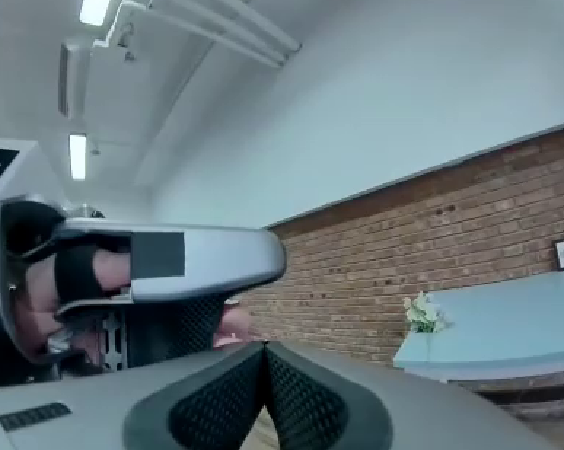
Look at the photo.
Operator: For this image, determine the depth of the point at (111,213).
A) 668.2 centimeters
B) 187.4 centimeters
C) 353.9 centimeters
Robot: C)
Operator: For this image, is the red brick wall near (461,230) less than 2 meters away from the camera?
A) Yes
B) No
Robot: A)
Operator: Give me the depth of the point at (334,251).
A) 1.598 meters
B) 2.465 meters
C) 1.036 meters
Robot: A)
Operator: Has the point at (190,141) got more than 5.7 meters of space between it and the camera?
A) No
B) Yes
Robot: A)
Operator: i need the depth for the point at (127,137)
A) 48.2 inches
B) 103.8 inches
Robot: B)
